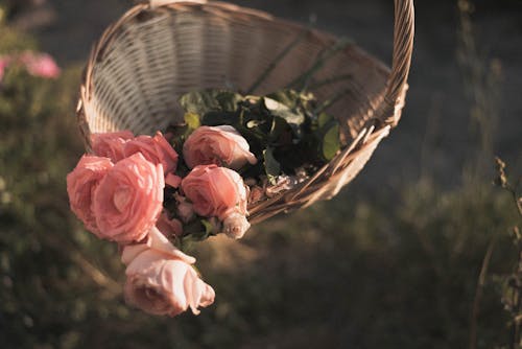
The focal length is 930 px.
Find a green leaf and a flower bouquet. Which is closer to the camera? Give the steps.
Green leaf: pixel (284, 112), depth: about 101.1 cm
Flower bouquet: pixel (196, 184), depth: about 83.3 cm
Depths: 83.3 < 101.1
Answer: flower bouquet
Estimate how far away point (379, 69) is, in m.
1.110
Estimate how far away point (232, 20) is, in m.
1.190
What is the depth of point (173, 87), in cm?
120.7
